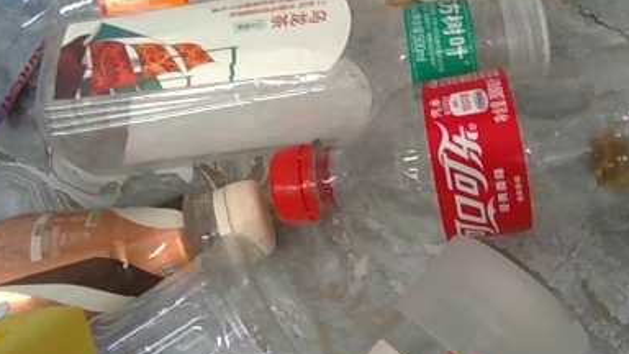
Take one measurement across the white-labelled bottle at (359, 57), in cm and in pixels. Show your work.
Real span ≈ 20.2 cm
Opposite edges: (38, 106), (548, 29)
Span in pixels = √((548 - 38)² + (106 - 29)²) = 516 px
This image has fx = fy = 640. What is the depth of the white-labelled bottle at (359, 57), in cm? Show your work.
Depth = focal length × real span / span in pixels = 640 × 20.2 / 516 = 25.1 cm
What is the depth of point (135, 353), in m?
0.22
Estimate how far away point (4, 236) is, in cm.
23.1
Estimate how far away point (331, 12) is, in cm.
25.0
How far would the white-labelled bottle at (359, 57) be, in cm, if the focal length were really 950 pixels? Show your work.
Depth = focal length × real span / span in pixels = 950 × 20.2 / 516 = 37.2 cm
